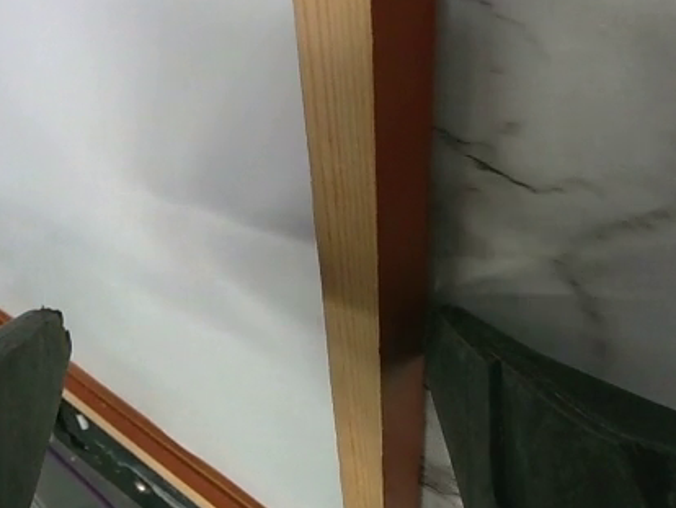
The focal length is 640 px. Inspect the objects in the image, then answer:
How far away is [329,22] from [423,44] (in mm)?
18

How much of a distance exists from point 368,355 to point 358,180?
46 millimetres

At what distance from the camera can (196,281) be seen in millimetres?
210

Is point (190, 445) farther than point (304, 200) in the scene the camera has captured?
Yes

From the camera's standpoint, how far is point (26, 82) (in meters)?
0.206

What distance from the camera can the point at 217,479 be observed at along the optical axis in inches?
11.17

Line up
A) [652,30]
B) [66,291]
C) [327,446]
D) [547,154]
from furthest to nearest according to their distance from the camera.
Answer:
[66,291] > [327,446] > [547,154] > [652,30]

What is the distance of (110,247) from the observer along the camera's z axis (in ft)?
0.775

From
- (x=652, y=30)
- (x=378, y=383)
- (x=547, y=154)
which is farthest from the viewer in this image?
(x=378, y=383)

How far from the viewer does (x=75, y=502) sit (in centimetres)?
59.8

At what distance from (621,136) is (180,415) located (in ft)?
0.749

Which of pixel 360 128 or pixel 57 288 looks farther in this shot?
pixel 57 288

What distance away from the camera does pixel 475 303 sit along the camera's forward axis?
14.7cm

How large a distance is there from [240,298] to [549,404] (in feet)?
0.405

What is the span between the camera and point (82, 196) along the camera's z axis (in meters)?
0.228

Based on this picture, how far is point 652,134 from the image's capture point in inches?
4.10

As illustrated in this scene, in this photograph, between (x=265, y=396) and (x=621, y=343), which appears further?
(x=265, y=396)

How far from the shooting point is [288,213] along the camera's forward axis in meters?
0.163

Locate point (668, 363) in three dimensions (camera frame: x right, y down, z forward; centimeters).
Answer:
(6.2, 2.0, 12.7)

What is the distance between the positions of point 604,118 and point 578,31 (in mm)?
15

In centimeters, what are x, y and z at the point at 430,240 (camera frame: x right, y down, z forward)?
(2.0, -0.3, 14.4)

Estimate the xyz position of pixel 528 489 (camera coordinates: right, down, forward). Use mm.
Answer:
(28, 35, 98)

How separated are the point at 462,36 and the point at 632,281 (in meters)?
0.054
